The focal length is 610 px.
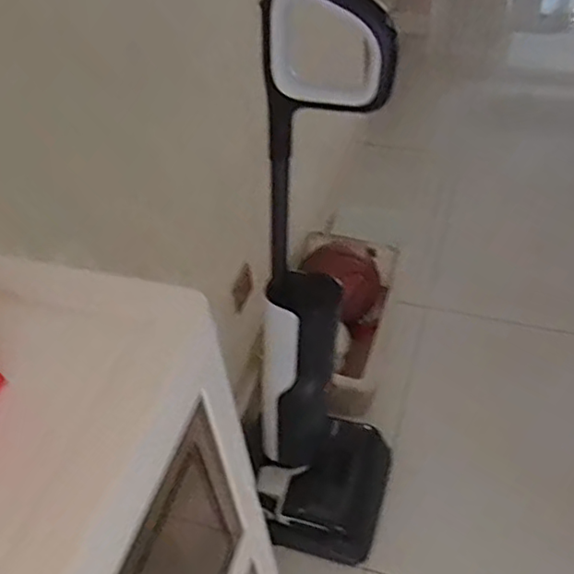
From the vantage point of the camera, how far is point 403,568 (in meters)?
1.35

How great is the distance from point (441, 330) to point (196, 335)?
1.75m

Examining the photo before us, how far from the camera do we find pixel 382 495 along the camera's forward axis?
4.692 feet

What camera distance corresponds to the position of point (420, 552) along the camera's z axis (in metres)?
1.38

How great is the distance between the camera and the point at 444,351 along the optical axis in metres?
2.02

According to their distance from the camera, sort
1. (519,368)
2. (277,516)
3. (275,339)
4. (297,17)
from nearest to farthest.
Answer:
(297,17)
(275,339)
(277,516)
(519,368)

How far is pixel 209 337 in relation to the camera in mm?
367

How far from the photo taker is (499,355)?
2.00 m

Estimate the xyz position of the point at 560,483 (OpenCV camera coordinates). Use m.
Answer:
(0.825, 0.592, 1.807)

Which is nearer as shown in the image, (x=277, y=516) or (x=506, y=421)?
(x=277, y=516)

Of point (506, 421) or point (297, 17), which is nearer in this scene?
point (297, 17)

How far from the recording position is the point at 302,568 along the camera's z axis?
1.32 metres

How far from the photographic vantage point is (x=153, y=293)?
359 mm

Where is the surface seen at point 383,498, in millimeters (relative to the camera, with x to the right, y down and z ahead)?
(230, 506, 1432)

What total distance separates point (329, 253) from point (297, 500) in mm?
737

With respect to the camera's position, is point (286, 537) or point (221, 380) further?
point (286, 537)

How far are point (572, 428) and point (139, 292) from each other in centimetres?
190.9

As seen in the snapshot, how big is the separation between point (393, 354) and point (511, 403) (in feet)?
1.37

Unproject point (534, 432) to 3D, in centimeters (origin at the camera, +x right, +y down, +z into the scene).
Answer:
(81.5, 47.9, 198.0)

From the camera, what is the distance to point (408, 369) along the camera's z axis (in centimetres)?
202.6

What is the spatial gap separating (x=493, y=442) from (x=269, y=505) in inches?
38.45

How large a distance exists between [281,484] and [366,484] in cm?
21.8

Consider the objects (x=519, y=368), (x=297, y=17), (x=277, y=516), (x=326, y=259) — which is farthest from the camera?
(x=519, y=368)
